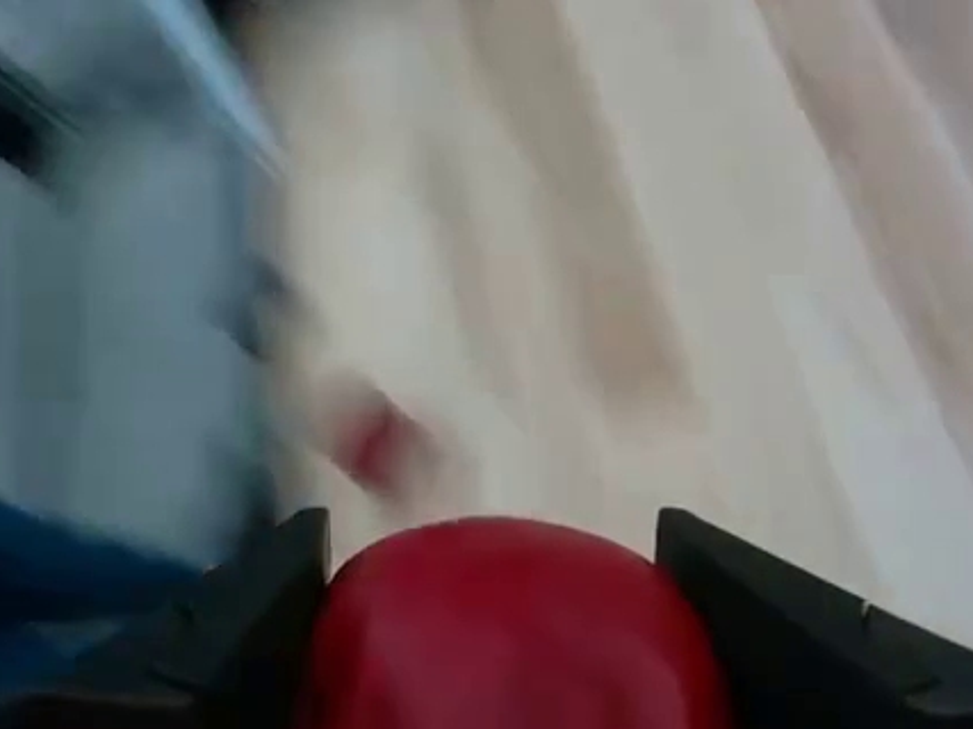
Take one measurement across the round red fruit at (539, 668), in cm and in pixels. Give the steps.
Physical size: about 4.4 cm
Edge pixels: (311, 668), (718, 668)
Apparent size = 718 - 311 = 407 px
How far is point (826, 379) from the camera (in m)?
0.296
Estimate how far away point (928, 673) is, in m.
0.060
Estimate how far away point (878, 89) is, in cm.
31.1
